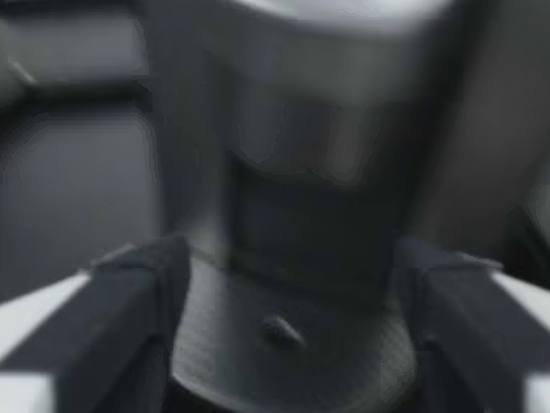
> What depth does the camera see the spot at 425,180 at? Round it.
17 in.
> Tell me how far into the scene the spot at 278,234 sits, measured from the camera. Round it.
19 in.
> What distance is there between the spot at 302,387 and the spot at 278,234? Round it.
4 in.
> What's the distance from my viewpoint to the spot at 99,183? Round it.
24 in.
> Camera-to-spot at 271,386 range? Round it.
18 in.
> Looking from the camera, how much further away is the spot at 302,387 than the spot at 361,33? Round it.
6 in.
> Depth of the spot at 246,348 from the viewer? Round it.
19 in.
> what's the real distance the spot at 271,386 to the spot at 425,180
Round it.
6 in.
